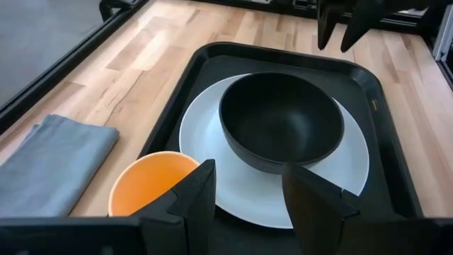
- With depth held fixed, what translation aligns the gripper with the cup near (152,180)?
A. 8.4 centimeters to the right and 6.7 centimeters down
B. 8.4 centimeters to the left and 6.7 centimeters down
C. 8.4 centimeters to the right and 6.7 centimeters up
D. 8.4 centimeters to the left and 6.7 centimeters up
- B.
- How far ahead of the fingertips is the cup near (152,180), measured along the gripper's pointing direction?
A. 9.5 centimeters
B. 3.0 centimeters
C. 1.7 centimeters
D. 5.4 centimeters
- A.
